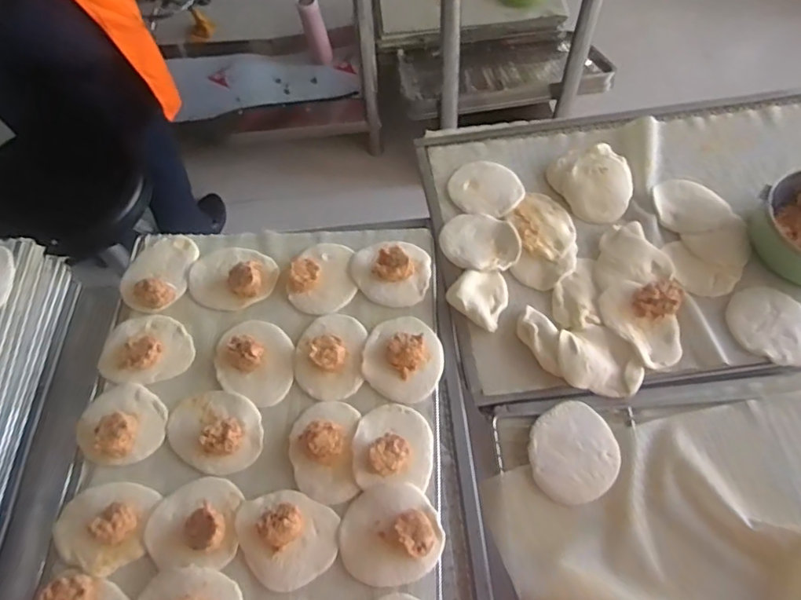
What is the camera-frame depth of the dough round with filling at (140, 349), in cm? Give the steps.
Edges: (101, 352), (195, 352)
Actual size parallel to the image plane ≈ 11.0 cm
Size in the image = 195 - 101 = 94 px
Focal length ≈ 560 px
Depth = focal length * actual size / size in the image = 560 * 11.0 / 94 = 65.5 cm
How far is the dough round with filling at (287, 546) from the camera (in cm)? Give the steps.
Edges: (235, 523), (340, 523)
Actual size parallel to the image plane ≈ 10.2 cm
Size in the image = 340 - 235 = 105 px
Depth = focal length * actual size / size in the image = 560 * 10.2 / 105 = 54.4 cm
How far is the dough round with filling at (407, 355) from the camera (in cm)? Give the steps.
Edges: (406, 316), (406, 404)
Actual size parallel to the image plane ≈ 10.1 cm
Size in the image = 404 - 316 = 88 px
Depth = focal length * actual size / size in the image = 560 * 10.1 / 88 = 64.3 cm
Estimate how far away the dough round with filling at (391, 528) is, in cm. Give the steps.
Edges: (338, 535), (445, 535)
Actual size parallel to the image plane ≈ 10.3 cm
Size in the image = 445 - 338 = 107 px
Depth = focal length * actual size / size in the image = 560 * 10.3 / 107 = 53.9 cm
